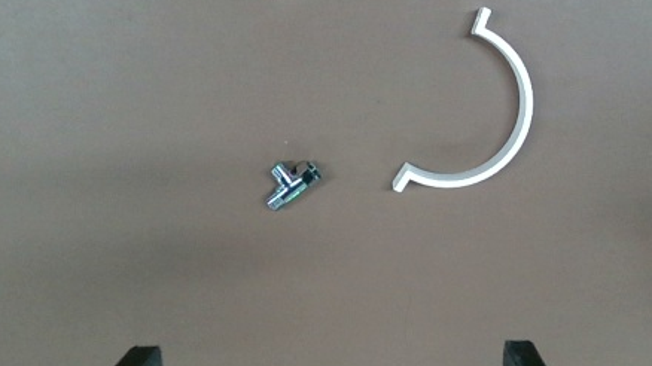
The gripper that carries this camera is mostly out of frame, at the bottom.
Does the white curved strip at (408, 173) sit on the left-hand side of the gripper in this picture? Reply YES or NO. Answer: NO
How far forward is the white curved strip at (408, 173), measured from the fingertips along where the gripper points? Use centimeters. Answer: 40.1
